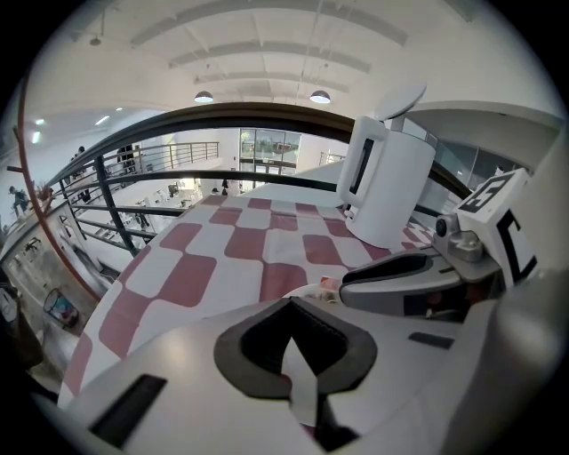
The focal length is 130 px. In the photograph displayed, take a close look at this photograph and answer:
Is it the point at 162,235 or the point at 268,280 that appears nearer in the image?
the point at 268,280

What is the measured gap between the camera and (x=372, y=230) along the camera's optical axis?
26.6 centimetres

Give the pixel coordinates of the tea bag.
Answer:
[329, 284]

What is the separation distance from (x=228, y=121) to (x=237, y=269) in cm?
42.6

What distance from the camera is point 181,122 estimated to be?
0.30 metres

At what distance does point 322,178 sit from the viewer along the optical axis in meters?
1.88

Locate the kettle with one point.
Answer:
[388, 178]

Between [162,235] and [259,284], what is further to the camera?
[162,235]

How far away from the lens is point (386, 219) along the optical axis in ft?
0.80

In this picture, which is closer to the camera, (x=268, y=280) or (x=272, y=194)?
(x=268, y=280)

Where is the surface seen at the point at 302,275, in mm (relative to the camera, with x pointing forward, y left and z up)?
(191, -24, -69)

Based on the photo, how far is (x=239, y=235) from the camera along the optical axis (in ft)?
0.81

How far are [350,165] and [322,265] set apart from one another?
0.20 metres

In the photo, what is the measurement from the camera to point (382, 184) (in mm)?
226

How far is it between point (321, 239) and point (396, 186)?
0.19 meters

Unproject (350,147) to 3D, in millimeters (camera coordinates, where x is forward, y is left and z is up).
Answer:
(219, -123, 158)

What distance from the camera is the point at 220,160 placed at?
20.657ft

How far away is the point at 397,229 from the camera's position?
0.25 meters

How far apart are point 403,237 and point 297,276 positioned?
377 mm
